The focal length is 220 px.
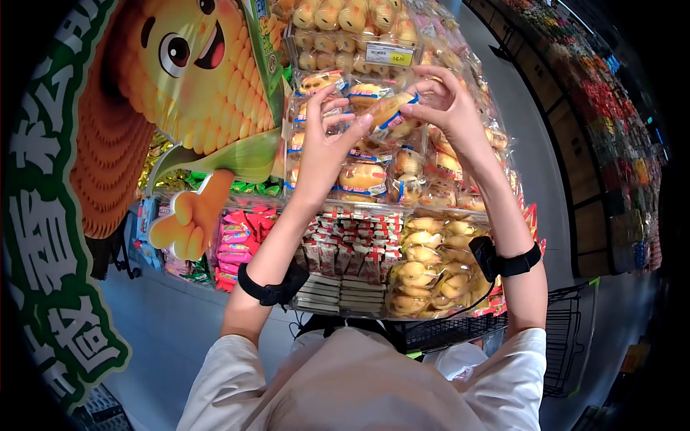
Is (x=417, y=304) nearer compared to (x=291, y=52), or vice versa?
(x=291, y=52)

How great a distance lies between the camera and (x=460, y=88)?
183 millimetres

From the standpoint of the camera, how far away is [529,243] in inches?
7.24

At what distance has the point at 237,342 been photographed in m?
0.226

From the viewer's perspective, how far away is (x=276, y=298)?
27.3 centimetres

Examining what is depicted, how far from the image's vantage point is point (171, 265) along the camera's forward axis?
0.542 meters

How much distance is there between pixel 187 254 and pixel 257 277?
11.9cm

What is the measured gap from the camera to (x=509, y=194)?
0.182 metres

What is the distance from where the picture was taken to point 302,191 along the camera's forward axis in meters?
0.232

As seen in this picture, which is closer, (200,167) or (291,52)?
(200,167)

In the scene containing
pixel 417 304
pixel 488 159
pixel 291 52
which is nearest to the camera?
pixel 488 159

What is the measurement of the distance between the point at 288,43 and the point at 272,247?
342 mm

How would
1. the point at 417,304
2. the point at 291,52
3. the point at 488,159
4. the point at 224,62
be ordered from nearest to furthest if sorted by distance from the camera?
the point at 224,62
the point at 488,159
the point at 291,52
the point at 417,304

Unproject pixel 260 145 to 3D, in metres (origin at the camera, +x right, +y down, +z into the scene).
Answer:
(-0.105, -0.094, 0.269)

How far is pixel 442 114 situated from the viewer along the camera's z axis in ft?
0.628

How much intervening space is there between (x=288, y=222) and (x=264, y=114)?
153mm

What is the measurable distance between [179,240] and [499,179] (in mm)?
296

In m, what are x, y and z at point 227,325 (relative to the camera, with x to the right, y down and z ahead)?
(-0.153, 0.148, 0.248)

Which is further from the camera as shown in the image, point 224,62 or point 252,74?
point 252,74

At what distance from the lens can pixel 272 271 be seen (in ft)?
0.839

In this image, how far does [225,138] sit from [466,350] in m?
0.856

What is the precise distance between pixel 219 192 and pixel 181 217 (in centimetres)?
6.0

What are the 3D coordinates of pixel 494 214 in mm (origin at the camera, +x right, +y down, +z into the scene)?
(176, -3, 207)
